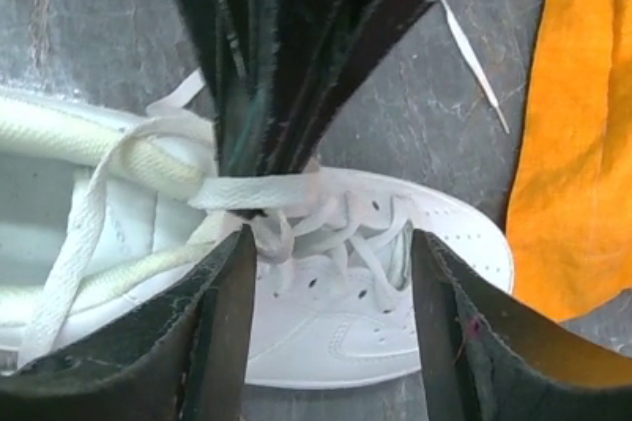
Input: Looking at the gripper, is the shoe near x=13, y=218 off to its left or its right? Answer in JSON.
Output: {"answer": "left"}
